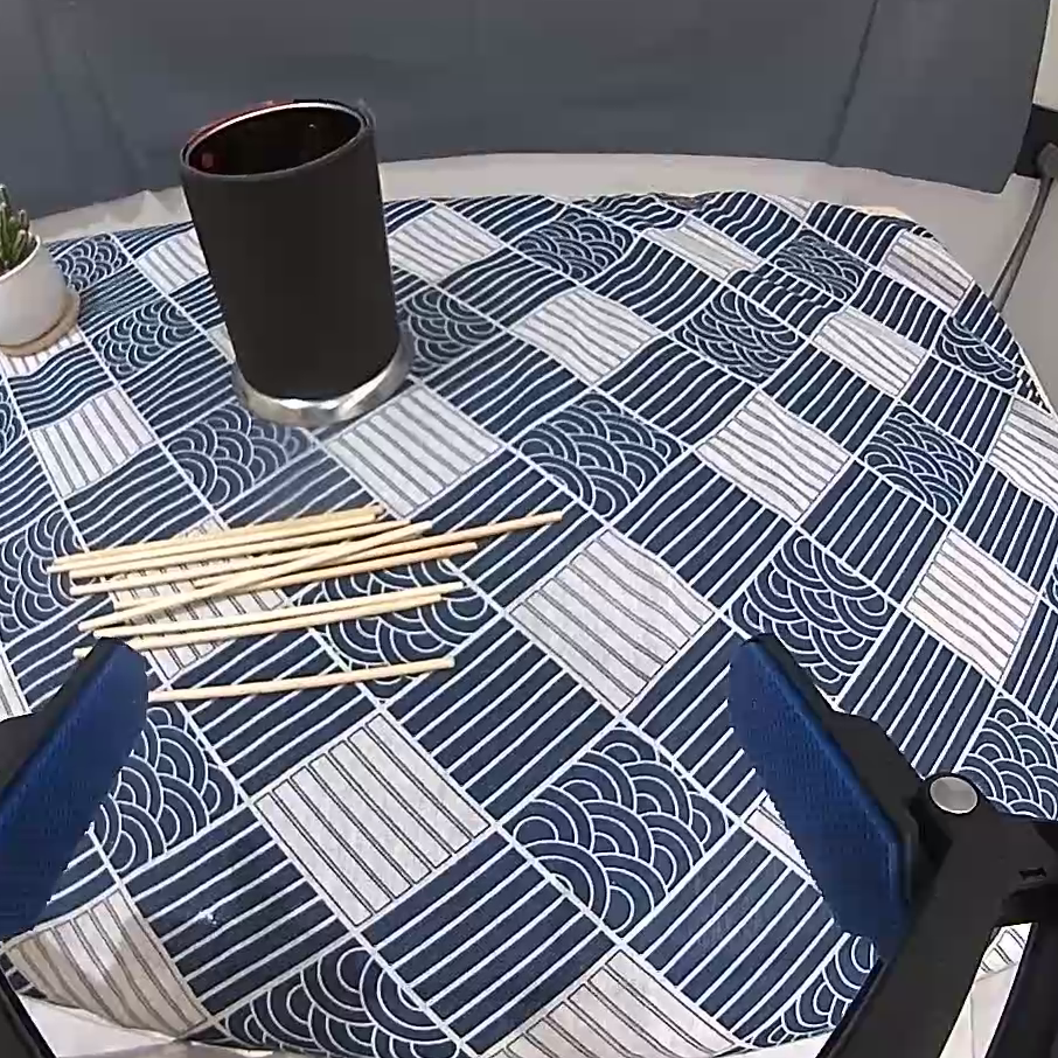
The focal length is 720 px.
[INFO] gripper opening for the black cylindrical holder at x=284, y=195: 0.097 metres
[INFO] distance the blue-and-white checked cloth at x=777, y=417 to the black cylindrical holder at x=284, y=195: 0.309 metres
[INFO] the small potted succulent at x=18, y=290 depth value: 0.471 metres
